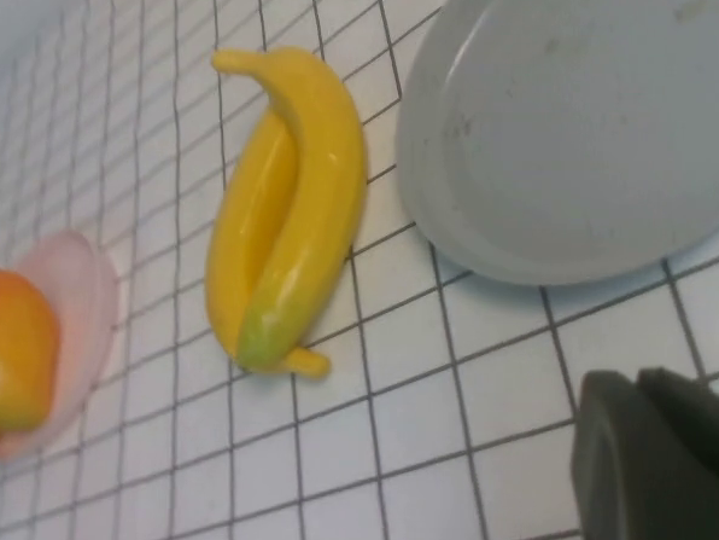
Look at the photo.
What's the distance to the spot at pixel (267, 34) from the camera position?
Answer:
0.51 meters
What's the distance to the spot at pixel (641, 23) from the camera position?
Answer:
0.31 meters
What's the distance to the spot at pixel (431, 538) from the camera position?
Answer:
0.31 meters
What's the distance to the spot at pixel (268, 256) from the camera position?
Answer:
0.41 meters
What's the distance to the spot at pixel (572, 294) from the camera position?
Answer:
0.30 meters
